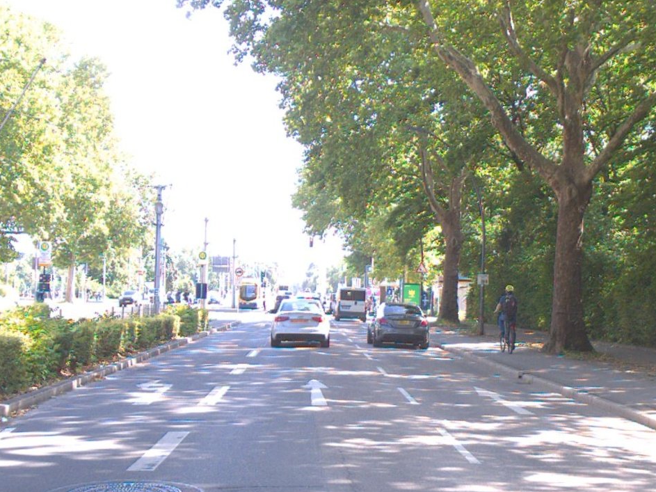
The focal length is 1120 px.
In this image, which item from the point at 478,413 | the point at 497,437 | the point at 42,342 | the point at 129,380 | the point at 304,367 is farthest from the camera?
the point at 304,367

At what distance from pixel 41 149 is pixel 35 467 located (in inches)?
2040

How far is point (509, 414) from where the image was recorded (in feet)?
49.9

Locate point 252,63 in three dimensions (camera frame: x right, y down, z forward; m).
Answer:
(-2.60, -5.96, 38.94)

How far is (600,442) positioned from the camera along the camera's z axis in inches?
489

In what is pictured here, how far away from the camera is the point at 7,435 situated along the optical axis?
12376 mm

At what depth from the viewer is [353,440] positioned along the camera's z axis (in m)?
11.8

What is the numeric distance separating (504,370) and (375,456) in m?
14.8

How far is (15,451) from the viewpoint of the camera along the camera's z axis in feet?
35.8

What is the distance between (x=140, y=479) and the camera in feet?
29.8

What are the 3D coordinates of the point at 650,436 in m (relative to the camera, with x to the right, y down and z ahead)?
(3.88, 2.18, 13.37)

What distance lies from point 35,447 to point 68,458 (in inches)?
41.4

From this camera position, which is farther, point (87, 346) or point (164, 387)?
point (87, 346)

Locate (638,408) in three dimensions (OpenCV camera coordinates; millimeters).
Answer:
(4420, 2214, 15867)

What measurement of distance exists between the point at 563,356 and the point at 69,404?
591 inches

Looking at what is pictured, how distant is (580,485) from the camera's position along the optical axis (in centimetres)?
932

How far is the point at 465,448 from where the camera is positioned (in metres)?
11.4

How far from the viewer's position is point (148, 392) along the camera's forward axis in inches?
690

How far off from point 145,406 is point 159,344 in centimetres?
1591

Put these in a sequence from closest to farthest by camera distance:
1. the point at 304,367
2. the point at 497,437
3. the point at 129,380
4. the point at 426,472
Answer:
the point at 426,472 → the point at 497,437 → the point at 129,380 → the point at 304,367

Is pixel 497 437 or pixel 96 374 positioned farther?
pixel 96 374

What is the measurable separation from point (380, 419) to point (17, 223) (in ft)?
223

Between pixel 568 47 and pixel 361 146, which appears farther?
pixel 361 146
